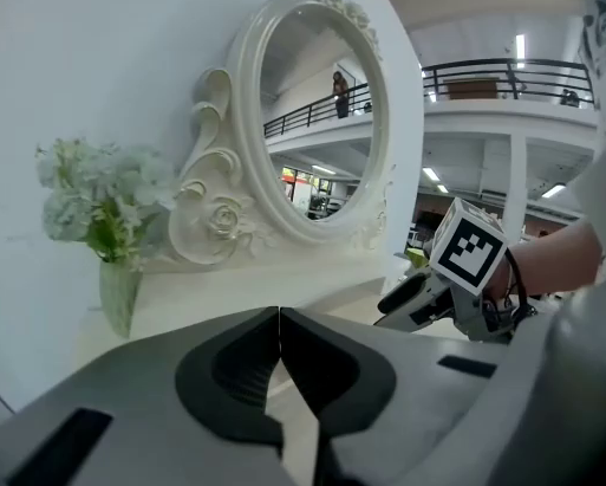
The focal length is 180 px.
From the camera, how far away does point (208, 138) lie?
211 millimetres

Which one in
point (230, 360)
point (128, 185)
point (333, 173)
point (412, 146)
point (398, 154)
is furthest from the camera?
point (333, 173)

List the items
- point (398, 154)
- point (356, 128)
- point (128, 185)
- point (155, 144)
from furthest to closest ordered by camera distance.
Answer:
point (356, 128) > point (398, 154) > point (155, 144) > point (128, 185)

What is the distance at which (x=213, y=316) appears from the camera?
191 mm

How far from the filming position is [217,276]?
0.909ft

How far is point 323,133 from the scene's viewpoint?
11.509ft

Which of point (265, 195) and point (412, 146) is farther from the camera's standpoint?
point (412, 146)

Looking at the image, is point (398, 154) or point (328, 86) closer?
point (398, 154)

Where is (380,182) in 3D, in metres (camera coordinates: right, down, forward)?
(0.252, -0.186, 0.533)

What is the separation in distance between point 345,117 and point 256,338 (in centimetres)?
407.6

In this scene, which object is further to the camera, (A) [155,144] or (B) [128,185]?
(A) [155,144]

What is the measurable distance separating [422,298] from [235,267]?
0.289 m

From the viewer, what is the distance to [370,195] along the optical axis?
52.6 cm

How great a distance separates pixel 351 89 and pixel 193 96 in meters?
4.555

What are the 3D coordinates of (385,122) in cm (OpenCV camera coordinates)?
(28.4, -38.5, 49.1)

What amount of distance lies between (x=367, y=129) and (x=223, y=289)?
11.687ft

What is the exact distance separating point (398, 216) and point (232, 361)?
885 millimetres

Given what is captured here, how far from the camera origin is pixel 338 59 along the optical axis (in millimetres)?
2986

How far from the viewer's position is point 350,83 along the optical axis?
10.521 feet

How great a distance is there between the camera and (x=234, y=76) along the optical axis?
18.5 centimetres

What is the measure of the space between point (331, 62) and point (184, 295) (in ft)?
17.146

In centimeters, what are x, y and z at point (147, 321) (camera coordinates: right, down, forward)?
(-16.4, 9.1, 14.6)

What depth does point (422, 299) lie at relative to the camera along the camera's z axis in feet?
0.651
